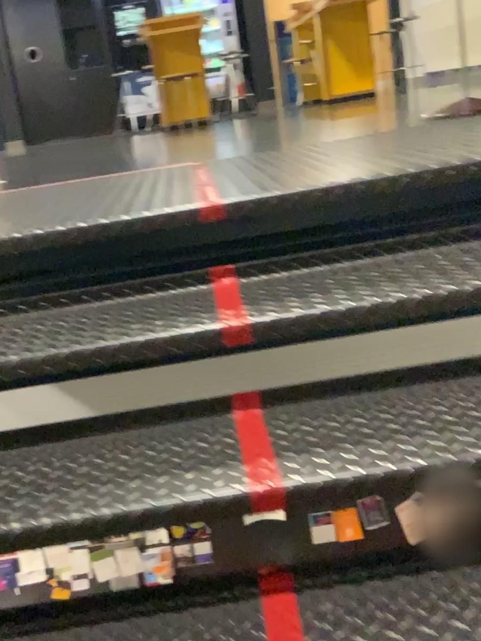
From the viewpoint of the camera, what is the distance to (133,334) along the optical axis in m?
1.49

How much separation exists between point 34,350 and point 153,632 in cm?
54

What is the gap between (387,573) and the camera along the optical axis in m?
1.26

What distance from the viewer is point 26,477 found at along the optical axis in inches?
53.9

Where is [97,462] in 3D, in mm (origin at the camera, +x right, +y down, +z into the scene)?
(-234, 232, 1385)

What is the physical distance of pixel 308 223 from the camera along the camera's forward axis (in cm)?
184

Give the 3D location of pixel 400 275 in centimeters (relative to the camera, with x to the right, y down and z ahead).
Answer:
(30, -9, 162)

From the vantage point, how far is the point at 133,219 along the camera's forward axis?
5.59 feet

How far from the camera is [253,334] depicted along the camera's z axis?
1488 mm

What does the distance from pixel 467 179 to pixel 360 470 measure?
82cm

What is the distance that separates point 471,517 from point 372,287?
1.55 ft

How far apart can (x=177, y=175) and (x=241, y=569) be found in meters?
1.40

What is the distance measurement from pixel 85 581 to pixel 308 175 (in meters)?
1.11

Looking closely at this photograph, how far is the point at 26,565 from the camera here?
1.24 metres

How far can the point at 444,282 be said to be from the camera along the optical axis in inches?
60.3

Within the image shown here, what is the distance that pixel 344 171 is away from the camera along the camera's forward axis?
1.93m

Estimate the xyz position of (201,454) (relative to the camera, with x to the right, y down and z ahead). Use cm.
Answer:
(-6, 21, 136)
